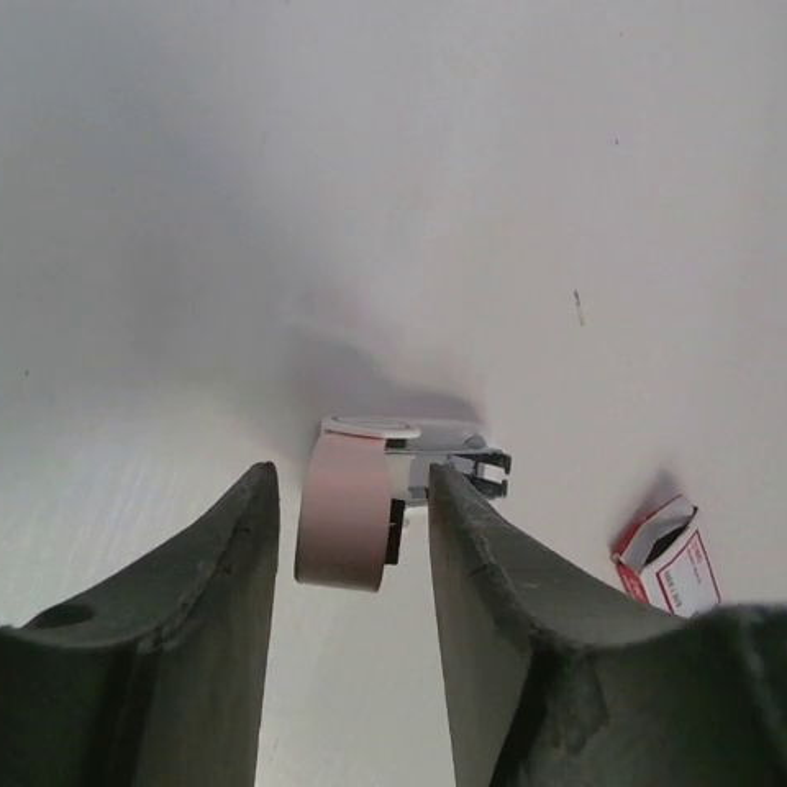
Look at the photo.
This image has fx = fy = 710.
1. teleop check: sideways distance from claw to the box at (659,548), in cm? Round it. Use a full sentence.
Compared with the fingertips, the box sits off to the side by 11 cm right.
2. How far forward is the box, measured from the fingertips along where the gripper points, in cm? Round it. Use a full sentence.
Along where the gripper points, the separation between its tips and the box is 4 cm.
